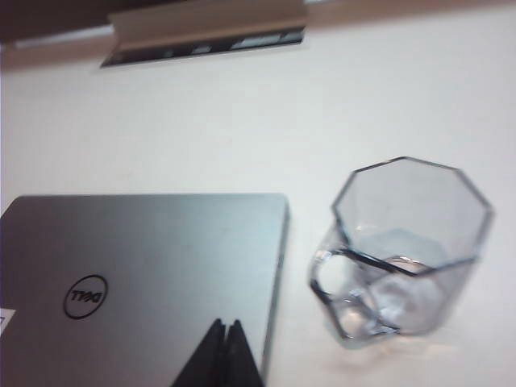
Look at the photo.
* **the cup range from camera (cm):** 30.3
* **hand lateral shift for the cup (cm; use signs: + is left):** -12.3
